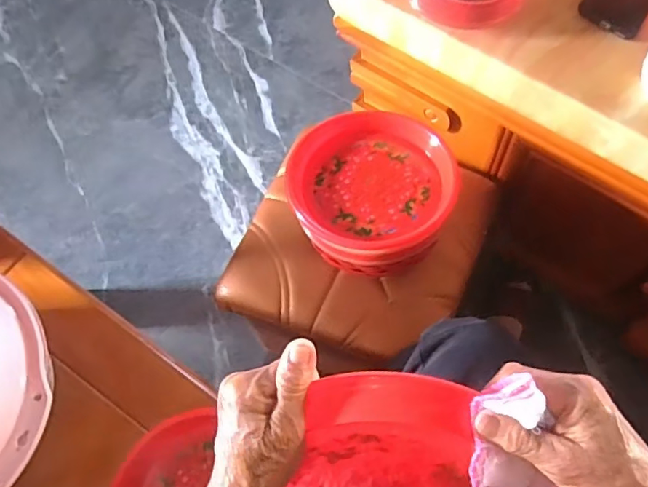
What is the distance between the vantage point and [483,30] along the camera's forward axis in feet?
1.952

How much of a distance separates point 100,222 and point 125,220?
0.174ft

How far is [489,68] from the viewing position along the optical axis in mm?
602

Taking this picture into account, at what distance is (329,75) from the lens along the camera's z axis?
1.356 metres

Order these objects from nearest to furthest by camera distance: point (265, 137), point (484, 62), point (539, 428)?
point (539, 428) → point (484, 62) → point (265, 137)

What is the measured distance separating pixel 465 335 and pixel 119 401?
0.451 meters

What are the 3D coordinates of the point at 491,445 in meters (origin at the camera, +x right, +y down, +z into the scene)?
(0.098, 0.118, 0.293)

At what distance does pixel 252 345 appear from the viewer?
3.487 feet

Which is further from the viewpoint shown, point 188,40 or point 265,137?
point 188,40

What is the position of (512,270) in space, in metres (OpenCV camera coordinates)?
(0.368, 0.053, 0.989)

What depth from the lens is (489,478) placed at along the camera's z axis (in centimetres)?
30.1

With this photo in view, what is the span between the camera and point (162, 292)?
1.123m

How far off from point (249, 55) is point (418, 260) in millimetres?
895

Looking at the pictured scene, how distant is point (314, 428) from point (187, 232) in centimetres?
91.8

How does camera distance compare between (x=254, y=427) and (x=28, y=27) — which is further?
(x=28, y=27)

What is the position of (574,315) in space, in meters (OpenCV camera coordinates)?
(0.490, 0.141, 0.975)

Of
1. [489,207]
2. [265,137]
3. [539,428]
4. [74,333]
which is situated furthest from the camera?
[265,137]

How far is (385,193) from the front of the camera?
2.105 feet

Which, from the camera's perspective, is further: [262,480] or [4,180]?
[4,180]

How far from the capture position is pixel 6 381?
21.84 inches

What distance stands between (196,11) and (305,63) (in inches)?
13.15

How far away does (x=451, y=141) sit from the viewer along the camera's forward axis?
0.807m

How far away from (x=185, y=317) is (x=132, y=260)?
0.177 m
